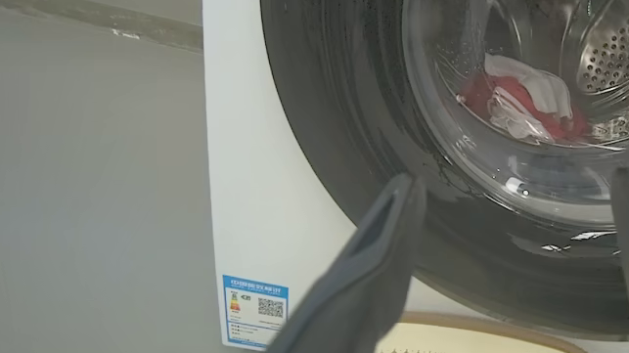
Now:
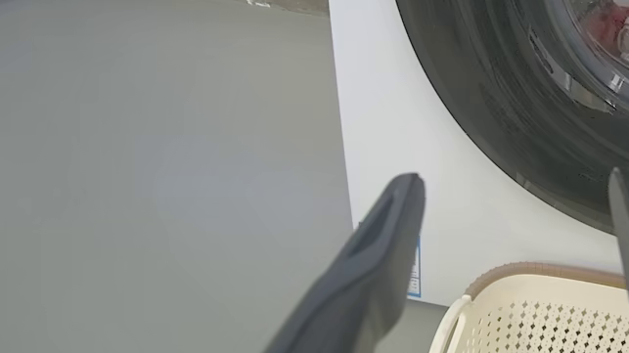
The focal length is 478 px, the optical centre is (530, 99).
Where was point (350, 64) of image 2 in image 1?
[226, 118]
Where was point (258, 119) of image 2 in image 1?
[114, 162]
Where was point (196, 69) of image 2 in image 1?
[43, 104]
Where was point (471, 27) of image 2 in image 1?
[348, 92]
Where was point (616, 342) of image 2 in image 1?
out of view
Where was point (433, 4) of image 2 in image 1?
[313, 70]
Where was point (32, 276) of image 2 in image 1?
out of view
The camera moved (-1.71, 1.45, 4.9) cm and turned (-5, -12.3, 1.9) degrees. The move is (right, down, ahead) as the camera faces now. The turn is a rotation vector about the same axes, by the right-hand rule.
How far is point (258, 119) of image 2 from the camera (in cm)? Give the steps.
In image 1: (114, 162)
Lens distortion: too large to triangulate
Estimated depth ≈ 78.6 cm
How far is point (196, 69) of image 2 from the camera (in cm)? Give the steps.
In image 1: (43, 104)
Lens distortion: too large to triangulate
Estimated depth ≈ 87.1 cm
